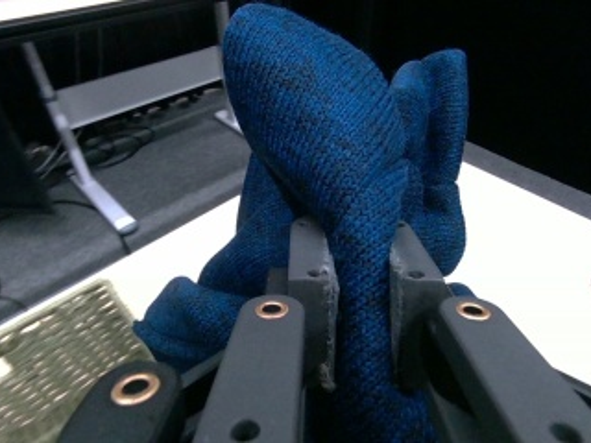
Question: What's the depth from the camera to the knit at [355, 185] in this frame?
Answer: Approximately 9.1 cm.

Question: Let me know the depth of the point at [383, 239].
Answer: It's about 9.0 cm away.

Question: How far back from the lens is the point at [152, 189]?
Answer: It's 170.3 cm away.

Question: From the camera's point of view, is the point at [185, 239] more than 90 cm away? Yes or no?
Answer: no

